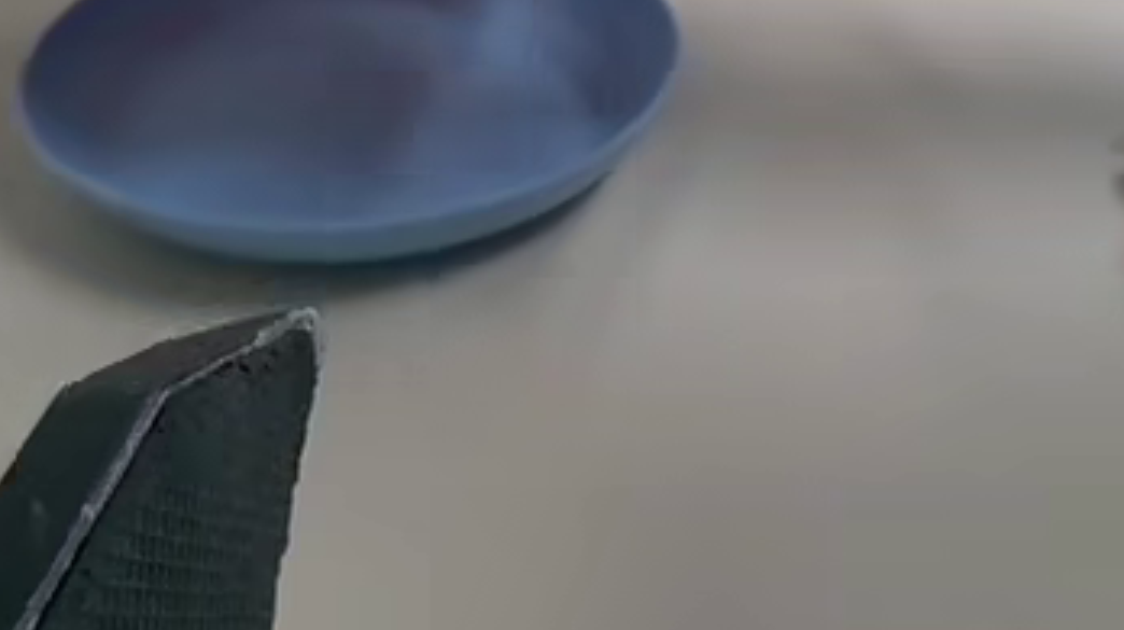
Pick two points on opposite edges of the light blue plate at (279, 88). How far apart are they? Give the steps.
Actual size ≈ 17.9 cm
Opposite edges: (24, 88), (666, 88)
Size in the image = 666 − 24 = 642 px
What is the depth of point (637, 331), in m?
0.31
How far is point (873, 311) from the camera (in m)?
0.31
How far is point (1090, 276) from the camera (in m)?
0.33
